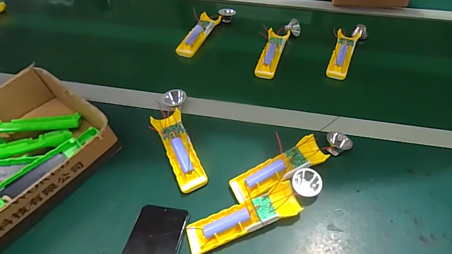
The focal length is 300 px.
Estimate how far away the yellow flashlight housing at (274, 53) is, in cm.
69.8
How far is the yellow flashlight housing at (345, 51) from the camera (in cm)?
69.8
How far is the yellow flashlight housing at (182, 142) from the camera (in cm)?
51.9
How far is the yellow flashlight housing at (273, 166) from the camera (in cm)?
47.5
